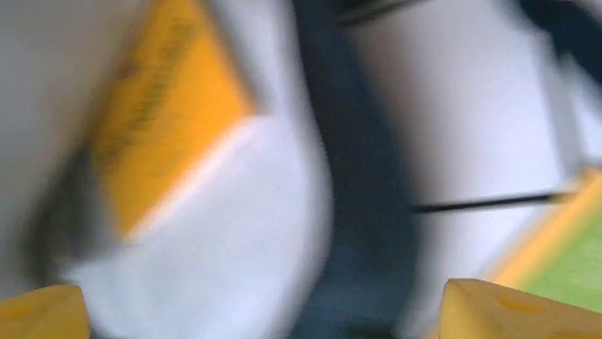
### Seen from the wrist camera, if a straight sideways move brings the gripper against the blurred yellow book, which side of the blurred yellow book, right or left, gets touched? Answer in JSON.
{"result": "right"}

### If I widen the canvas only on the side opposite where the blurred yellow book lies relative to the gripper, do I extend the left or right edge? Answer in JSON.
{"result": "right"}

